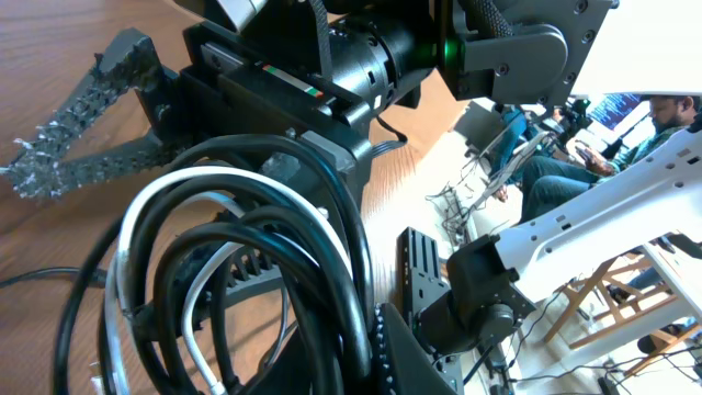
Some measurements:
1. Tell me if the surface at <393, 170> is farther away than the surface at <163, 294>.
yep
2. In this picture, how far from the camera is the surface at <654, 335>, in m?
2.036 metres
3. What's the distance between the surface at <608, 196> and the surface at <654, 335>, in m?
2.423 metres
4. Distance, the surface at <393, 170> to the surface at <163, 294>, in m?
0.693 metres
